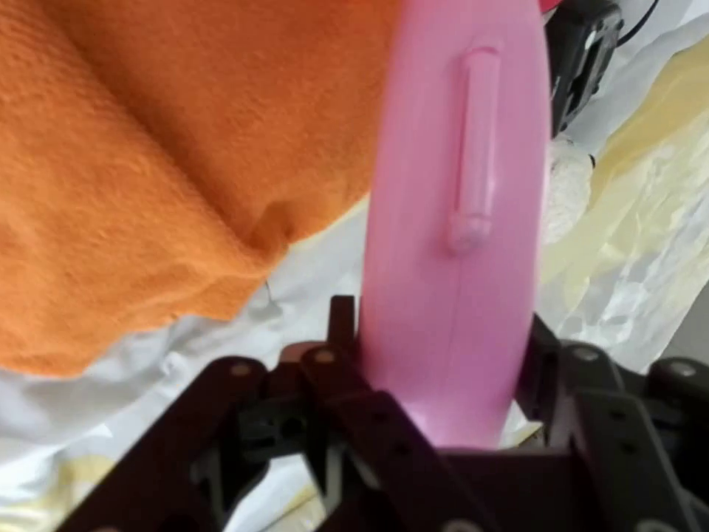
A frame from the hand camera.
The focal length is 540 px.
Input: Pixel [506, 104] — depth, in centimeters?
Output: 13.2 centimeters
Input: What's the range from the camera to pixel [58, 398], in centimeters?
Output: 33.7 centimeters
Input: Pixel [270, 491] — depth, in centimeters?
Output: 64.2 centimeters
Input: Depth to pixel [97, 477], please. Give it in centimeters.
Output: 43.7 centimeters
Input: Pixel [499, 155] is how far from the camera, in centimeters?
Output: 13.3 centimeters
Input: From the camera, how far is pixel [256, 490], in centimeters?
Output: 61.9 centimeters
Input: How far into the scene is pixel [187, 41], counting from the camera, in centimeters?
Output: 14.9 centimeters
